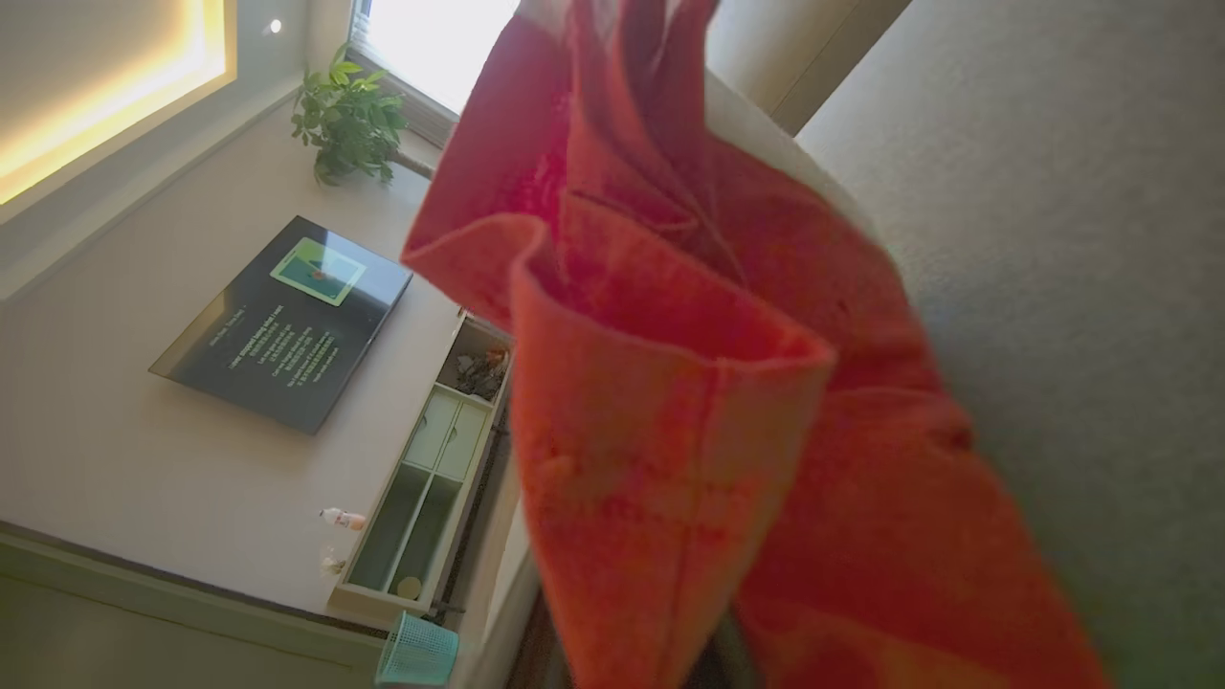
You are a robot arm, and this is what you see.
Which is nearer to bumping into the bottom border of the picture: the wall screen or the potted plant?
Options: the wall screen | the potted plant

the wall screen

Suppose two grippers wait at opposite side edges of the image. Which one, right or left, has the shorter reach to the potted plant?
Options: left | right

left

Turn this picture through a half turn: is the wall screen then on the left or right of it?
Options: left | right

right

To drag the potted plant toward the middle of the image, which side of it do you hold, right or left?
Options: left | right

right

